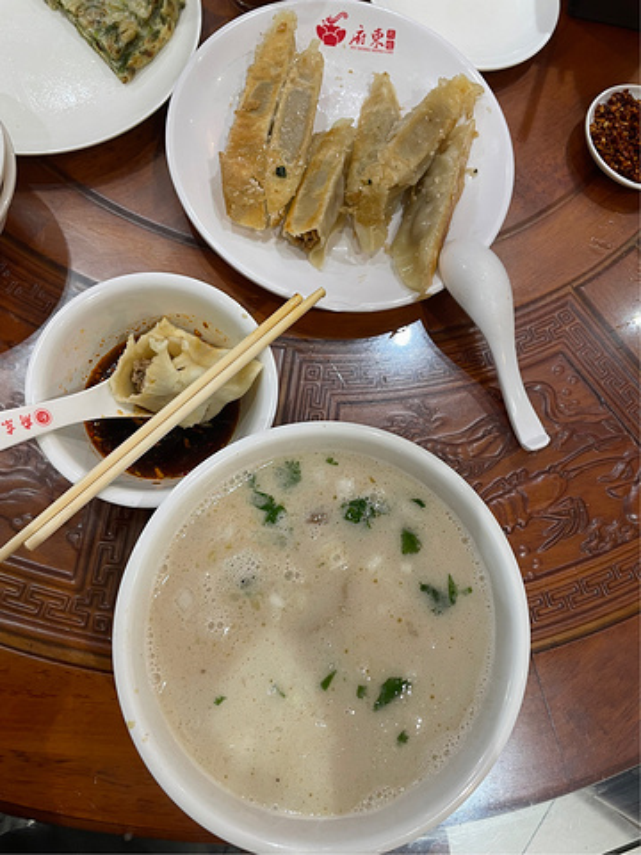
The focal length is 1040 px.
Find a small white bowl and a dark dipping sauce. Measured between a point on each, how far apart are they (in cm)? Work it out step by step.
Small white bowl: pixel (113, 328), depth: about 55.7 cm
Dark dipping sauce: pixel (170, 444), depth: about 56.4 cm
Difference in the image plane: about 6.9 cm
Depth difference = 56.4 - 55.7 = 0.7 cm
Distance = sqrt(difference in the image plane^2 + depth difference^2) = sqrt(6.9^2 + 0.7^2) = 6.9 cm
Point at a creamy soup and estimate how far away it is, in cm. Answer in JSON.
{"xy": [321, 633], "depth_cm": 48.5}
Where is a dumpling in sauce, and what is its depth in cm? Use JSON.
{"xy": [173, 371], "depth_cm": 52.5}
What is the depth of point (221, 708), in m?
0.475
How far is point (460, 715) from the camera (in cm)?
48.3
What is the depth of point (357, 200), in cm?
60.7
